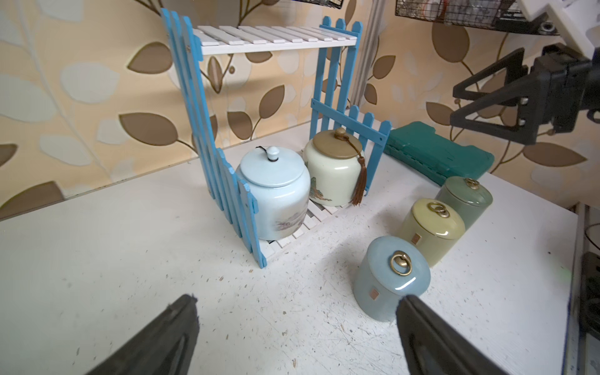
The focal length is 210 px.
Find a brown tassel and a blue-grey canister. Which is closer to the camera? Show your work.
Brown tassel: at (361, 184), depth ≈ 40.5 cm
Blue-grey canister: at (394, 275), depth ≈ 25.2 cm
Comparison: 25.2 < 40.5
Closer to the camera: blue-grey canister
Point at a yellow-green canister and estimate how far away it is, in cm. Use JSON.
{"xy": [432, 228], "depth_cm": 31.9}
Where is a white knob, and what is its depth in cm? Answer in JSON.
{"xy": [272, 151], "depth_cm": 30.6}
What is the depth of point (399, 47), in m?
0.743
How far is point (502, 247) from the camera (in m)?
0.414
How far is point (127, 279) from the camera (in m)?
0.309
